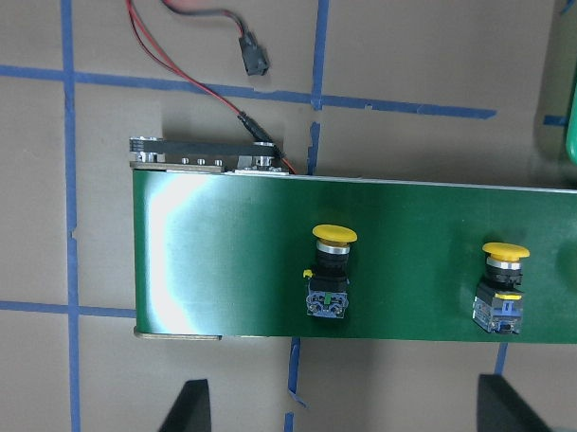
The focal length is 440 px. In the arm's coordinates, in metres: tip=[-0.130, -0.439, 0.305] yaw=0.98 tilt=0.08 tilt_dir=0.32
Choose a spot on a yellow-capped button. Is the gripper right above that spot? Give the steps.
Yellow-capped button: pixel (502, 251)
Spot straight below the gripper: (305, 251)
Error right in the picture ≈ 0.171 m
Error up in the picture ≈ -0.001 m
Picture right, in the arm's axes = (cos(yaw), sin(yaw)) = (cos(0.98), sin(0.98)) = (0.557, 0.830)
Picture up, in the arm's axes = (-sin(yaw), cos(yaw)) = (-0.830, 0.557)
Move = error right × picture right + error up × picture up = 0.171 × (0.557, 0.830) + (-0.001) × (-0.830, 0.557) = (0.096, 0.141) m
Goal = tip + move = (-0.130, -0.439) + (0.096, 0.141) = (-0.034, -0.298) m
Distance to move = √(0.096² + 0.141²) = 0.171 m
Lined up (within 0.02 m)? 0.171 ≥ 0.02, so no
